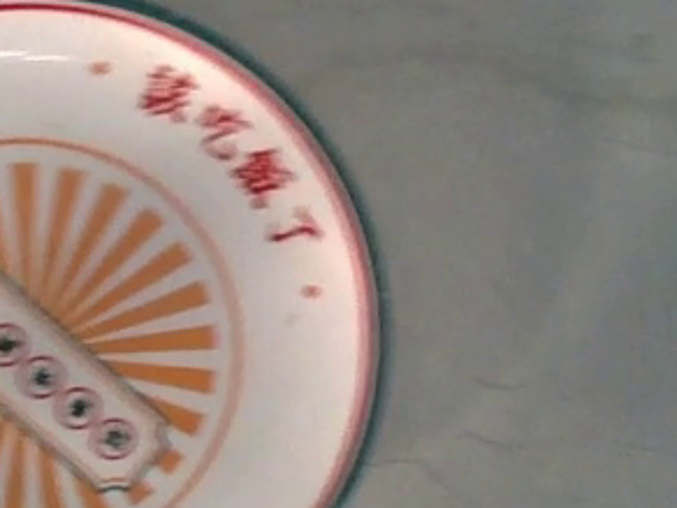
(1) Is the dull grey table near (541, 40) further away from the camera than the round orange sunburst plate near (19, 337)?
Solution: Yes.
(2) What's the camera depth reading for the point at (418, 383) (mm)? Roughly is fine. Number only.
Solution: 268
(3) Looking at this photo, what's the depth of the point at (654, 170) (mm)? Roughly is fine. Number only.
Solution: 291
